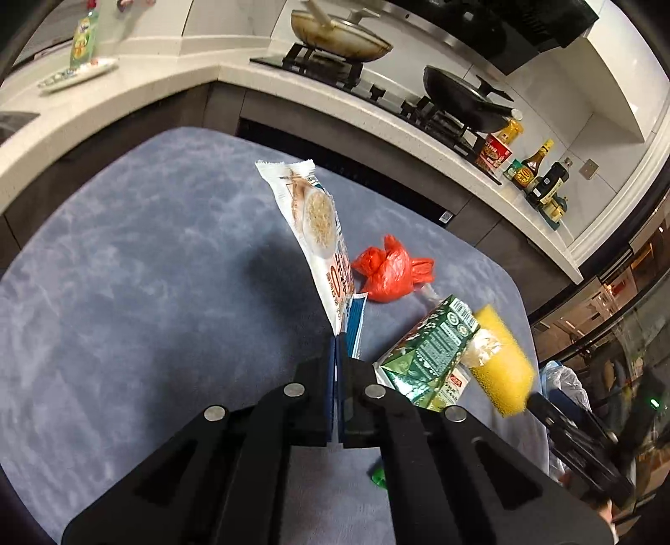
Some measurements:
measured depth of pixel (x=554, y=260) = 61 cm
depth gap pixel (x=462, y=279) vs the white food wrapper @ (x=312, y=235) = 21 cm
camera distance pixel (x=524, y=227) minus the blue mat @ (x=126, y=294) = 41 cm
